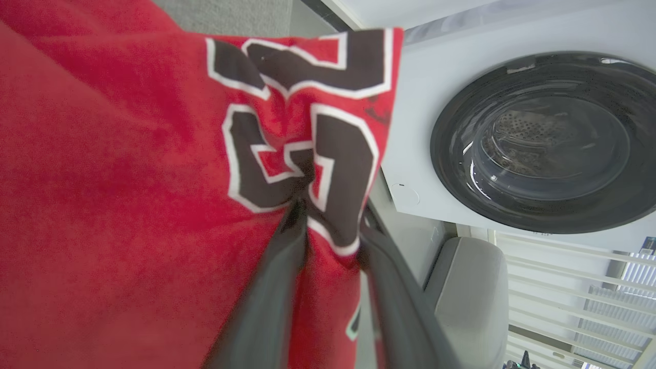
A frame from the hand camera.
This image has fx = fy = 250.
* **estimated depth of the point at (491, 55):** 428 millimetres.
